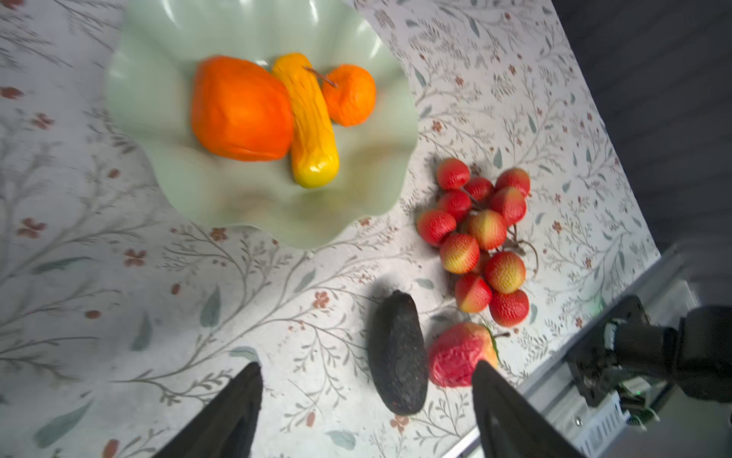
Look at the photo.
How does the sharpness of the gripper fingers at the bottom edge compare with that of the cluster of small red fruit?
The gripper fingers look blurry, while the cluster of small red fruit is sharper.
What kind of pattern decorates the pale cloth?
It has a printed pattern of thin branching stems with leaves, small flowers and berries.
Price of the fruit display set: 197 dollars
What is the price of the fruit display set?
197 dollars
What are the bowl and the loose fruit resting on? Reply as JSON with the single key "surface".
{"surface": "a pale patterned cloth"}
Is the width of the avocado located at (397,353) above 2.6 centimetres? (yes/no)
yes
